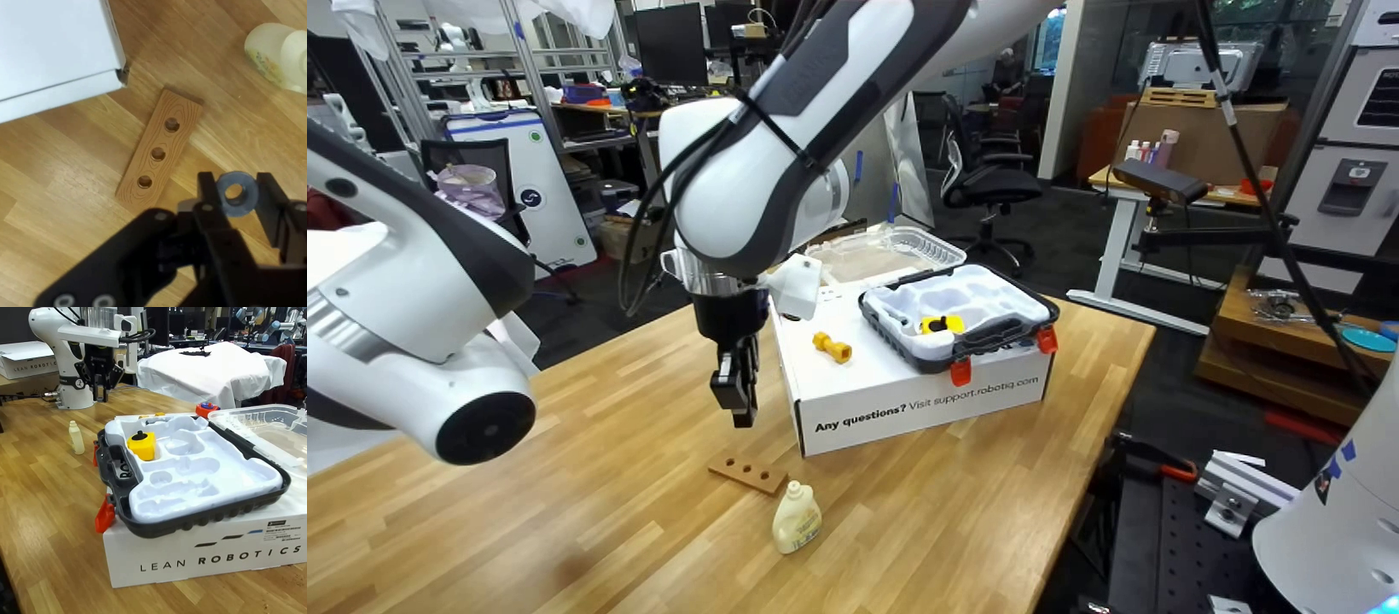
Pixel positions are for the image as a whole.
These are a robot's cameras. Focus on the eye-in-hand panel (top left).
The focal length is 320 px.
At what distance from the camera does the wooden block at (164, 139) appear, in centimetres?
~29.6 centimetres
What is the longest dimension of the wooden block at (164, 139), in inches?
~4.9 inches
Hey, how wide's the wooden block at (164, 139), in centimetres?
~4.1 centimetres
